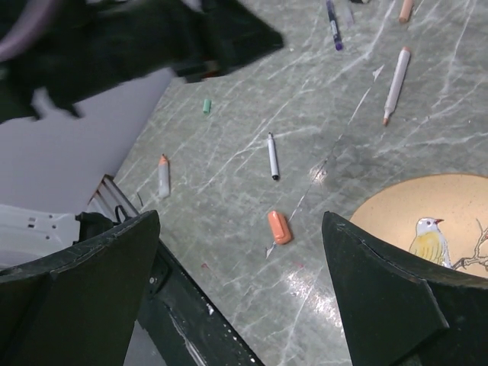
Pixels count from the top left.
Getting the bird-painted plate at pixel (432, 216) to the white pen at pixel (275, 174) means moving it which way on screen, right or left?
Left.
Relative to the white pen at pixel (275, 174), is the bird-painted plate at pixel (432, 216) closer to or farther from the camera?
Closer.
